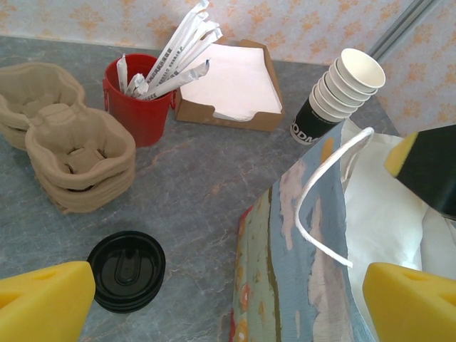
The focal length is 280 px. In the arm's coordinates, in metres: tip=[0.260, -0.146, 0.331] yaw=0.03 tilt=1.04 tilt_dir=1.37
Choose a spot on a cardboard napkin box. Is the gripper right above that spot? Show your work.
Cardboard napkin box: pixel (190, 112)
Going straight down, the gripper lands at: (139, 324)
Gap right in the image: about 0.035 m
Gap up in the image: about 0.338 m
Image right, in the arm's axes = (cos(yaw), sin(yaw)) = (cos(0.03), sin(0.03)) = (1.000, 0.030)
Image up, in the arm's axes = (-sin(yaw), cos(yaw)) = (-0.030, 1.000)
Move = gap right * image right + gap up * image up = 0.035 * (1.000, 0.030) + 0.338 * (-0.030, 1.000) = (0.025, 0.339) m
Target = tip + move = (0.260, -0.146) + (0.025, 0.339) = (0.285, 0.193) m
Length of the move = sqrt(0.025^2 + 0.339^2) = 0.340 m
Lined up (within 0.02 m)? 0.340 >= 0.02, so no
